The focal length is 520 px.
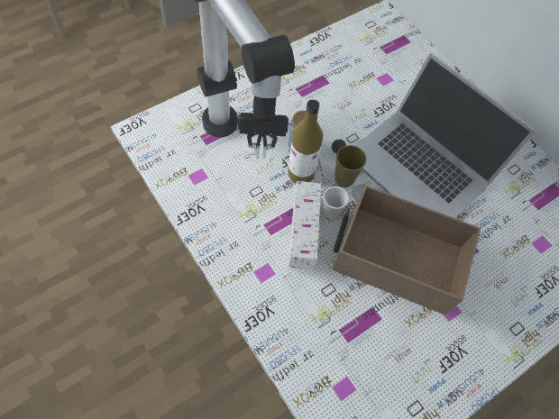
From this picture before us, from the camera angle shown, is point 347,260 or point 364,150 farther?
point 364,150

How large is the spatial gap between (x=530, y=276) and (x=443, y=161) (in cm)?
38.5

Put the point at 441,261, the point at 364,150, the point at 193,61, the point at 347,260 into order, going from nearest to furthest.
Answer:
the point at 347,260
the point at 441,261
the point at 364,150
the point at 193,61

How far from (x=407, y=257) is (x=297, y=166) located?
0.371m

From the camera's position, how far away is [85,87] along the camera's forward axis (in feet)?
8.287

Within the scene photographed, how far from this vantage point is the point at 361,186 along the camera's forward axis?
141.9cm

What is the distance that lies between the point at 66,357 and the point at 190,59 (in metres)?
1.522

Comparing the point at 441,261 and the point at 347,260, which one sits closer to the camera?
the point at 347,260

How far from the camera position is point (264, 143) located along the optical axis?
113.0 cm

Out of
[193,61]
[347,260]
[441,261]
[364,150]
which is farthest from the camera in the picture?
[193,61]

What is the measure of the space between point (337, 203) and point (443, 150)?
1.216 ft

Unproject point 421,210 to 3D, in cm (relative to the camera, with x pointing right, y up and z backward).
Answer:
(35.6, -0.2, -131.4)

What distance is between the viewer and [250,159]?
4.864ft

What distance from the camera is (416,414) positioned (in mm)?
1192

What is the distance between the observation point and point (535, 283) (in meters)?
1.357

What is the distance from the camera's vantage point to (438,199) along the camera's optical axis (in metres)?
1.442

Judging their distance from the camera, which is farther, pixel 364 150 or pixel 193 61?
pixel 193 61

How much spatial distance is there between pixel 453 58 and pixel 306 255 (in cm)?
87.3

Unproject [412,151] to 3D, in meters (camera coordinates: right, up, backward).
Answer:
(0.383, 0.166, -1.510)

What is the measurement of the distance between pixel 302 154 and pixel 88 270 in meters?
1.200

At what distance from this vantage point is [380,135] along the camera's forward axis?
5.020ft

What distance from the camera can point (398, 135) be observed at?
5.028ft

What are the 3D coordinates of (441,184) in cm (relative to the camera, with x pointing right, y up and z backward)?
(45.2, 7.1, -146.4)
